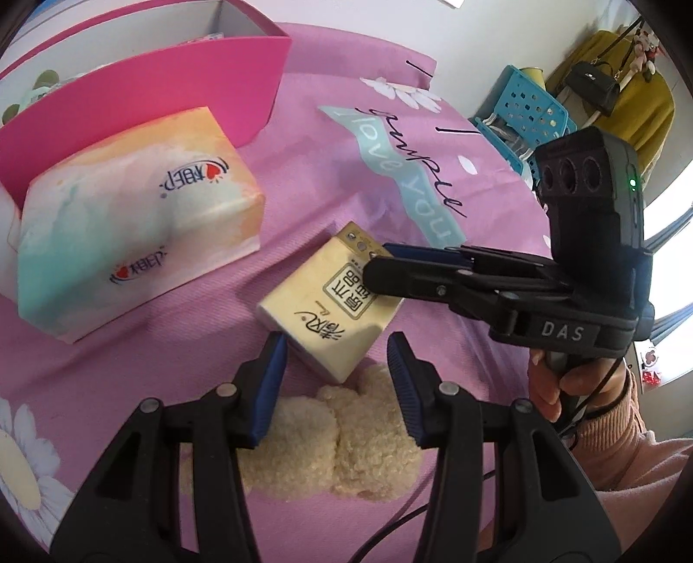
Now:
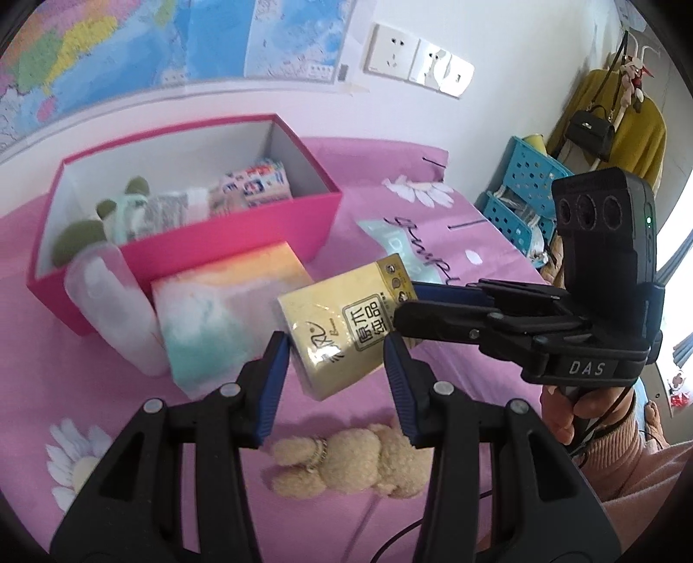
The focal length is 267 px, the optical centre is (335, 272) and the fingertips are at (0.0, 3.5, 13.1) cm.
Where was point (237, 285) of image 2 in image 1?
[117, 159]
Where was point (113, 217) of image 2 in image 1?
out of view
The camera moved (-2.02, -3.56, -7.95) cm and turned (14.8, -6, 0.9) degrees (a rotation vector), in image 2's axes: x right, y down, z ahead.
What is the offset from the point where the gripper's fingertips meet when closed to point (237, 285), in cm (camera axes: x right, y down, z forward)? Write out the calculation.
Match in image 1: (117, 159)
Lens distortion: too large to triangulate
Depth by eye ≈ 18.3 cm
Right of the camera ≈ -7.1 cm
Down from the camera ≈ 0.9 cm
Offset = (right, down, depth) - fingertips = (-7.1, 0.9, 18.3) - (0.0, 3.5, 13.1) = (-7.1, -2.6, 5.2) cm
Between the fingers? no
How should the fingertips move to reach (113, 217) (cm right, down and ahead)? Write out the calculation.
Match in image 1: out of view, so can't triangulate
Depth by eye ≈ 17.1 cm
Right of the camera ≈ -19.7 cm
Down from the camera ≈ -4.9 cm
Offset = (right, down, depth) - fingertips = (-19.7, -4.9, 17.1) - (0.0, 3.5, 13.1) = (-19.7, -8.4, 4.0) cm
Between the fingers? no
